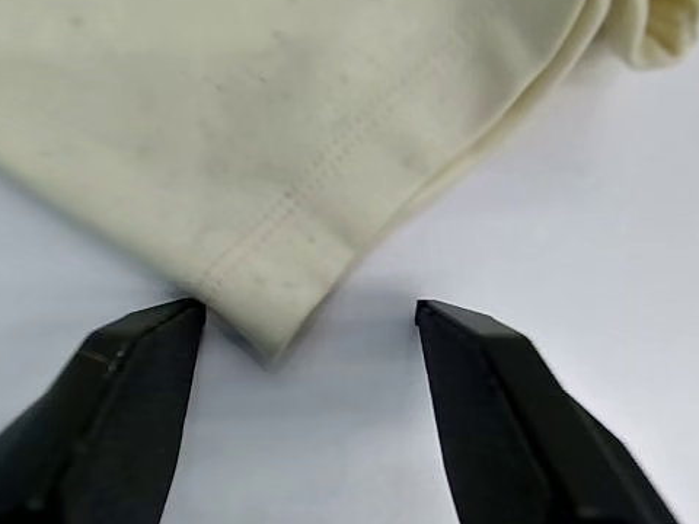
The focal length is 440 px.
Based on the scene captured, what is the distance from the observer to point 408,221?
0.10 m

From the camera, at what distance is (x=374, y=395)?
95mm

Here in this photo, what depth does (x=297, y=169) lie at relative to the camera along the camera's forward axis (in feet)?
0.29

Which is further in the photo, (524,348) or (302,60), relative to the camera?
(302,60)

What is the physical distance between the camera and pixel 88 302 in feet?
0.29

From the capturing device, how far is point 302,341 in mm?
93

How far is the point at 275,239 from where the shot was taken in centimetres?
8.9

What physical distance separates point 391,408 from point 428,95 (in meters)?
0.07

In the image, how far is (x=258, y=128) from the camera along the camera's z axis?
90 millimetres

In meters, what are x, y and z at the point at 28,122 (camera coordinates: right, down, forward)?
(-0.065, -0.028, 0.087)

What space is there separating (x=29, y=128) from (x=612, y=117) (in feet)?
0.41

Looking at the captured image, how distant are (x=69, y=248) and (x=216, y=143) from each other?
38 millimetres

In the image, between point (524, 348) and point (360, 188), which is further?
point (360, 188)

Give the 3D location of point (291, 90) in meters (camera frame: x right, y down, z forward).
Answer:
(-0.012, -0.035, 0.092)

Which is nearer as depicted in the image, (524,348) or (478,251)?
(524,348)

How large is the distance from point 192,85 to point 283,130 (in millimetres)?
21

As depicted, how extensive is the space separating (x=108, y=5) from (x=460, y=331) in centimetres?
9.6

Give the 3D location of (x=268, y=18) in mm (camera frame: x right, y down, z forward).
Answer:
(-17, -50, 93)

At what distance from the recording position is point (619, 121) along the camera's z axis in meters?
0.10

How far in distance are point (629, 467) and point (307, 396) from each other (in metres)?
0.06

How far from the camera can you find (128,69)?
90 mm
